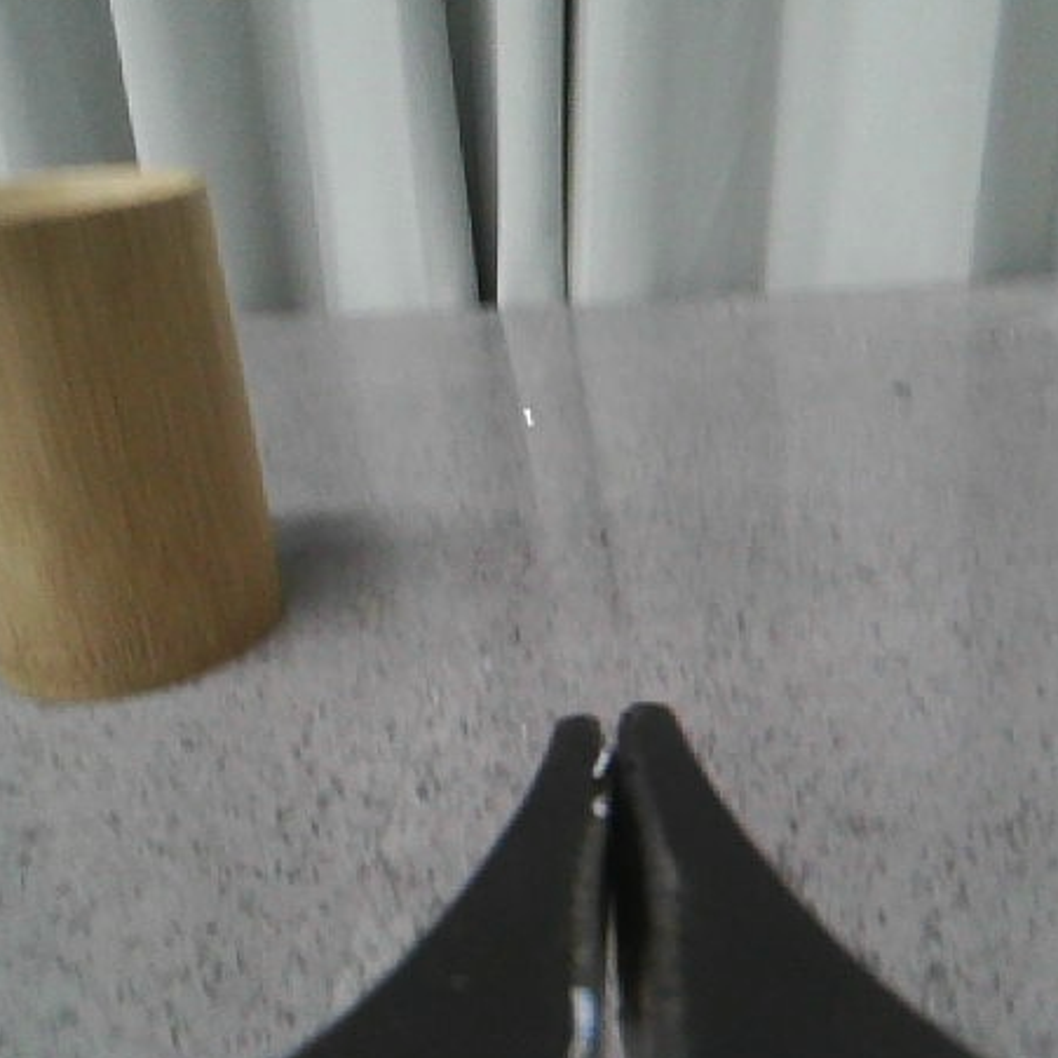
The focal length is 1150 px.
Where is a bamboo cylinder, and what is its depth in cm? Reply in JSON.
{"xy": [78, 425], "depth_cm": 27.4}
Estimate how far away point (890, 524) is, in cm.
37.7
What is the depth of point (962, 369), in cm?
51.7
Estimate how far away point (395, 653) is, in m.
0.32
